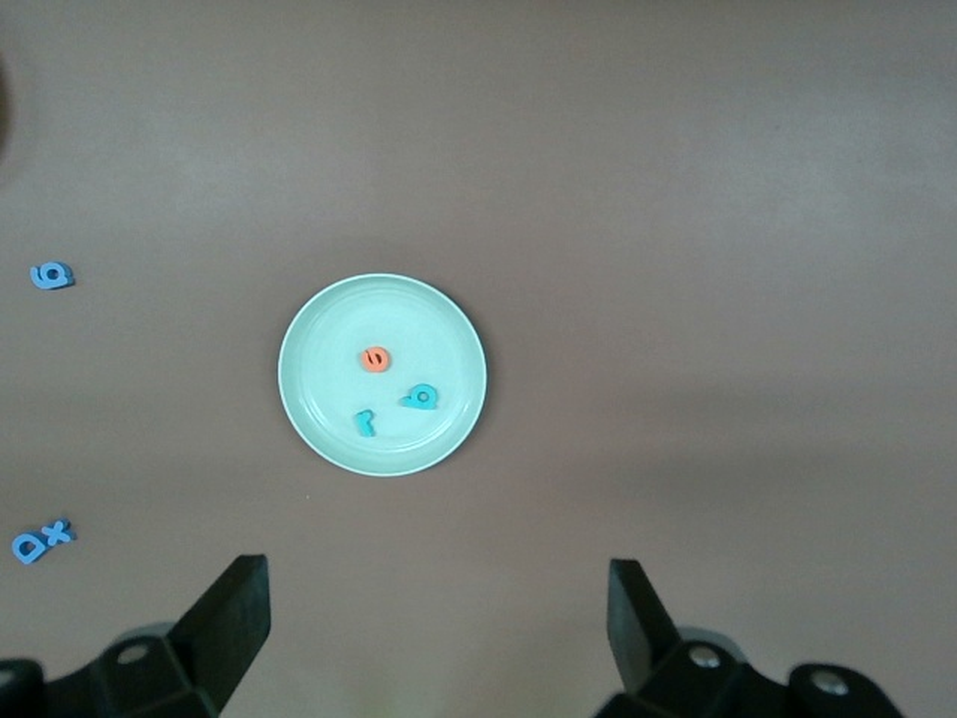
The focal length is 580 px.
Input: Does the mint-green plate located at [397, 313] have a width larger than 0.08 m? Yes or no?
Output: yes
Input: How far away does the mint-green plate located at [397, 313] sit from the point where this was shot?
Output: roughly 0.562 m
